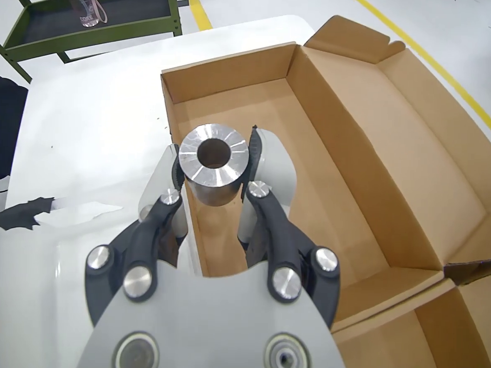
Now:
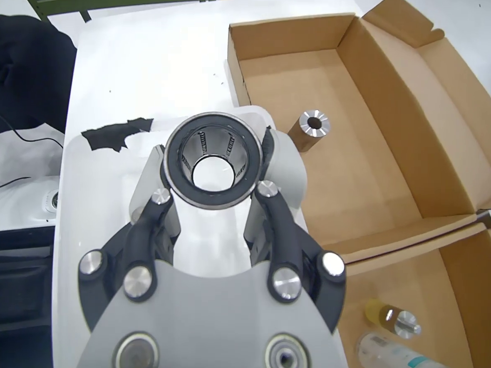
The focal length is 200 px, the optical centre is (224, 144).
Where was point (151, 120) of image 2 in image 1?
[51, 199]
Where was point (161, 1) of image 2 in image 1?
[127, 37]
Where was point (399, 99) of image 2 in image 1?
[347, 132]
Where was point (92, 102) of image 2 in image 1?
[34, 160]
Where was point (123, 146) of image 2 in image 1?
[34, 224]
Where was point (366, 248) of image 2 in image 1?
hidden
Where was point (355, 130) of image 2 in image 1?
[306, 167]
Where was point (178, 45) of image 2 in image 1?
[123, 91]
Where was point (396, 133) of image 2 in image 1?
[350, 168]
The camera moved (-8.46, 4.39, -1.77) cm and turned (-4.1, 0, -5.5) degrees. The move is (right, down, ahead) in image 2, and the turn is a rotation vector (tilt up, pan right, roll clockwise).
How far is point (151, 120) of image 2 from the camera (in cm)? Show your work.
In image 1: (51, 199)
Lens distortion: too large to triangulate
Estimated depth ≈ 18.4 cm
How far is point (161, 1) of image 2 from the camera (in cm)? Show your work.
In image 1: (127, 37)
Lens distortion: small
Without the rotation = (127, 37) rotated by (4.1, 0, 5.5) degrees = (135, 8)
Parallax in x = 135 - 161 = -26 px
Pixels from centre = 135 - 224 = -89 px
Depth = (focal length * move right - pixels from centre * move ahead) / parallax = (200 * (-8.46) - (-89) * (-1.77)) / (-26) = (-1692 - 157.53) / (-26) = -1849.53 / (-26) = 71.1 cm
